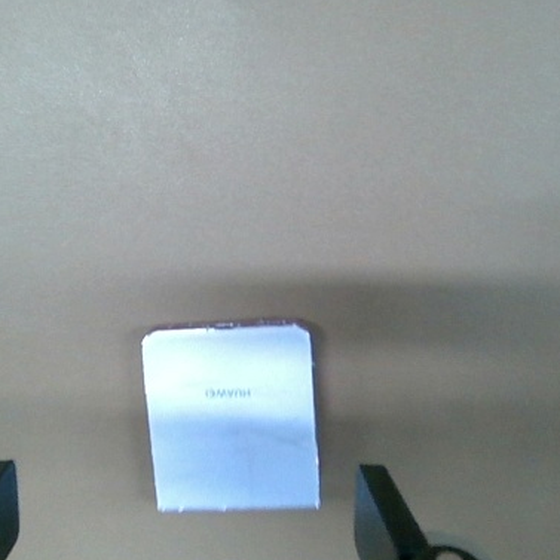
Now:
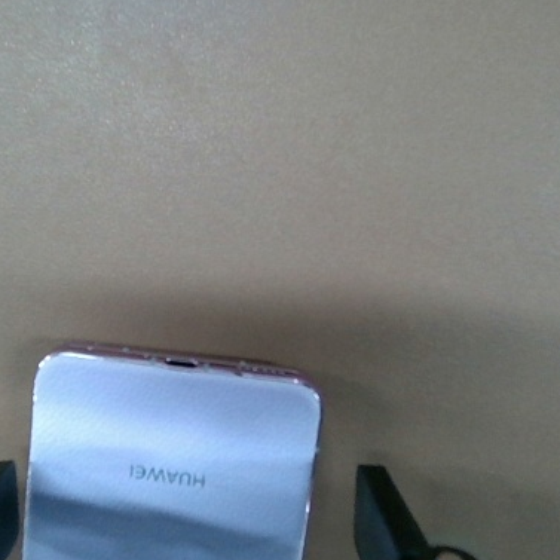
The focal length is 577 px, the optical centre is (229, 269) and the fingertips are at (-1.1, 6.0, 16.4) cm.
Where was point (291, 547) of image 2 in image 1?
[308, 423]
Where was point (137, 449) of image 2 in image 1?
[207, 380]
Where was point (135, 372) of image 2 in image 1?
[198, 336]
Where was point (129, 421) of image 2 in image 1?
[201, 364]
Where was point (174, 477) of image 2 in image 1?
[232, 393]
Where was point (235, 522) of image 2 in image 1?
[272, 414]
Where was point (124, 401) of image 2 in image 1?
[195, 354]
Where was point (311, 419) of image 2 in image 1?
[306, 347]
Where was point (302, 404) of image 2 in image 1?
[299, 339]
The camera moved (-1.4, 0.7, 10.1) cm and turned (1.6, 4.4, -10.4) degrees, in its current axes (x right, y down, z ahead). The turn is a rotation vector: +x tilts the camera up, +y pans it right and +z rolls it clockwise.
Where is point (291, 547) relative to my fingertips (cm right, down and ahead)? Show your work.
Same point in image 1: (308, 423)
Lens distortion: small
Without the rotation = (308, 423) rotated by (-1.6, -4.4, 10.4) degrees = (233, 447)
Parallax in y = 447 - 547 = -100 px
Pixels from centre = 447 - 269 = 178 px
Depth = (focal length * move down - pixels from centre * move ahead) / parallax = (577 * 0.7 - 178 * 10.1) / (-100) = (403.9 - 1797.8) / (-100) = -1393.9 / (-100) = 13.9 cm
Right of the camera = (x - centre x) * depth / focal length = (291 - 229) * 13.9 / 577 = 1.5 cm
Down from the camera = (y - centre y) * depth / focal length = (547 - 269) * 13.9 / 577 = 6.7 cm
Offset = (right, down, depth) - fingertips = (1.5, 6.7, 13.9) - (-1.1, 6.0, 16.4) = (2.6, 0.7, -2.5) cm
Would closing now pinch that exact spot? maybe
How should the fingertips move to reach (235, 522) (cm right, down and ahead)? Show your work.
Same point in image 1: (272, 414)
Lens distortion: small
Without the rotation = (272, 414) rotated by (-1.6, -4.4, 10.4) degrees = (200, 432)
Parallax in y = 432 - 522 = -90 px
Pixels from centre = 432 - 269 = 163 px
Depth = (focal length * move down - pixels from centre * move ahead) / parallax = (577 * 0.7 - 163 * 10.1) / (-90) = (403.9 - 1646.3) / (-90) = -1242.4 / (-90) = 13.8 cm
Right of the camera = (x - centre x) * depth / focal length = (235 - 229) * 13.8 / 577 = 0.1 cm
Down from the camera = (y - centre y) * depth / focal length = (522 - 269) * 13.8 / 577 = 6.1 cm
Offset = (right, down, depth) - fingertips = (0.1, 6.1, 13.8) - (-1.1, 6.0, 16.4) = (1.2, 0.1, -2.6) cm
Would closing now pinch that exact spot? yes
